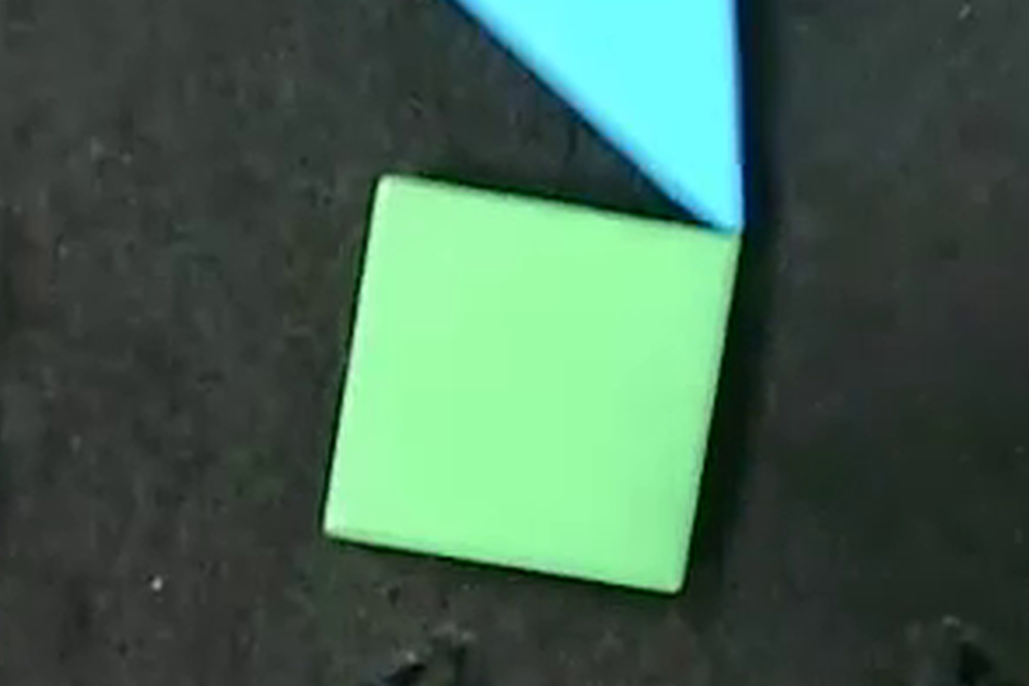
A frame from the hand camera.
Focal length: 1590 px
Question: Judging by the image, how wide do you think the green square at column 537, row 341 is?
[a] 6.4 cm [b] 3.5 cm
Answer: [b] 3.5 cm

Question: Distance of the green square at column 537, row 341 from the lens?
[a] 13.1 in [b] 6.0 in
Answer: [b] 6.0 in

